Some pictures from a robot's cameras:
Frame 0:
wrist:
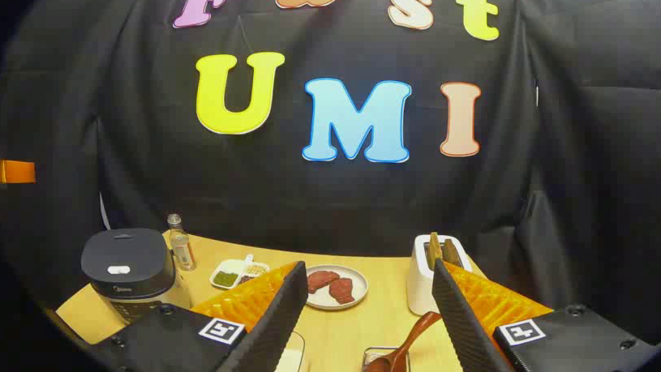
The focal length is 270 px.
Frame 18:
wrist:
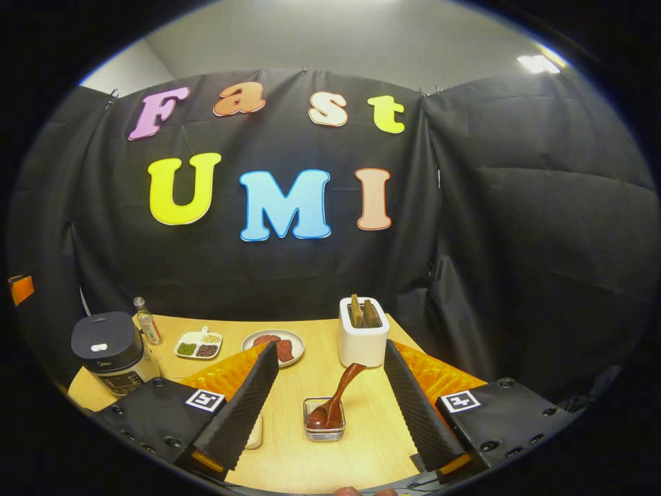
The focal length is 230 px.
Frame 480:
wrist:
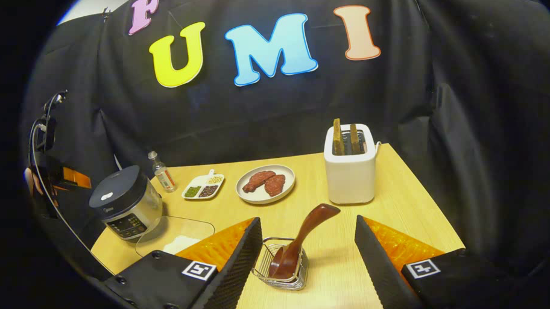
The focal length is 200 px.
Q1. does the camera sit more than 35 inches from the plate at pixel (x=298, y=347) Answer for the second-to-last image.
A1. nope

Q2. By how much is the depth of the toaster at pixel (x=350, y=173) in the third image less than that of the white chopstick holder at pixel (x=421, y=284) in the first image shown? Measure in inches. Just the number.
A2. 3.9

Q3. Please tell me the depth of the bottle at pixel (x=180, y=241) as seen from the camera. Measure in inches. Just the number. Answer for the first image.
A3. 26.5

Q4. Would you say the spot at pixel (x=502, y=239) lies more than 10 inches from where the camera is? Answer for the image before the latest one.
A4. yep

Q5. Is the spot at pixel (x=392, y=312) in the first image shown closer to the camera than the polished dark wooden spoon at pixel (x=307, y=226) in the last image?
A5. nope

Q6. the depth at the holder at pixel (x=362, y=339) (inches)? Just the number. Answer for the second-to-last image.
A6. 20.1

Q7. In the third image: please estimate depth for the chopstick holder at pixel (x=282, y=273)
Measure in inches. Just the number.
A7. 9.7

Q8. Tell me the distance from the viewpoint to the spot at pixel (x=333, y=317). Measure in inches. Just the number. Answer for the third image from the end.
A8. 22.0

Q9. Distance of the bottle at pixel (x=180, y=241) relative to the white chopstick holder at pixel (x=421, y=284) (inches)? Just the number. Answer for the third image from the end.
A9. 26.3

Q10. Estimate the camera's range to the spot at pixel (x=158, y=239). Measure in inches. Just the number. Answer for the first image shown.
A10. 19.8

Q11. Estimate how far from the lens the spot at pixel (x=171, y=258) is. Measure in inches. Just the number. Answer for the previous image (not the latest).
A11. 29.8

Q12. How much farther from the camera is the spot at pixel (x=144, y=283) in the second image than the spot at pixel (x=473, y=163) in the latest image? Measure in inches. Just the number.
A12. 10.3

